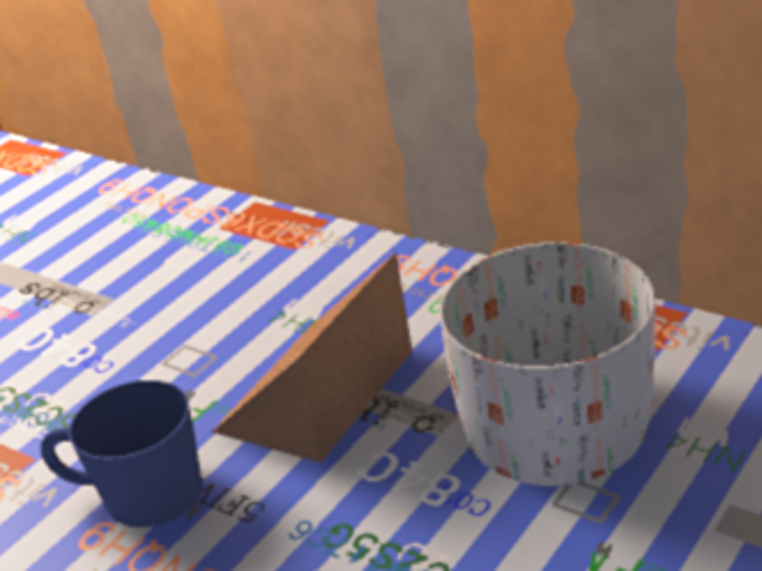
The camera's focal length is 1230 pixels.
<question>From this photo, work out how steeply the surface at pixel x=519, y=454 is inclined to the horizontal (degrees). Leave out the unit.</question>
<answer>84</answer>
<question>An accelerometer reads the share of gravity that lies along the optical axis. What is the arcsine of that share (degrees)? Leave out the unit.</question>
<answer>34</answer>
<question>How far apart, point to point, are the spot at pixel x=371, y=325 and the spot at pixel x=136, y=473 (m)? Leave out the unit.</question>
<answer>0.196</answer>
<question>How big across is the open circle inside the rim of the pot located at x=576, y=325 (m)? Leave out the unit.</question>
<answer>0.137</answer>
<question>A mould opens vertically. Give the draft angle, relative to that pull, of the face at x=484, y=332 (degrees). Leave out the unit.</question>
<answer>4</answer>
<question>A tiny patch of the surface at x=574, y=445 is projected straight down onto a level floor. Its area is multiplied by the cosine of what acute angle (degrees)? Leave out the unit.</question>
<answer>85</answer>
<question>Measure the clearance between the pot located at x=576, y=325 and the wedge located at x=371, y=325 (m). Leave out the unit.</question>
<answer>0.068</answer>
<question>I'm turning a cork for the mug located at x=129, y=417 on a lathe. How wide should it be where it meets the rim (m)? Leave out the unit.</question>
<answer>0.076</answer>
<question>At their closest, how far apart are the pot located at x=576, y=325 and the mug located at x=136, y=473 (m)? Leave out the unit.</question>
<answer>0.173</answer>
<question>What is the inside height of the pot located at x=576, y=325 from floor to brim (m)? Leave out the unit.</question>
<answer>0.103</answer>
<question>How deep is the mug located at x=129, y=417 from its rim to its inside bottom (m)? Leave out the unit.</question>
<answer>0.064</answer>
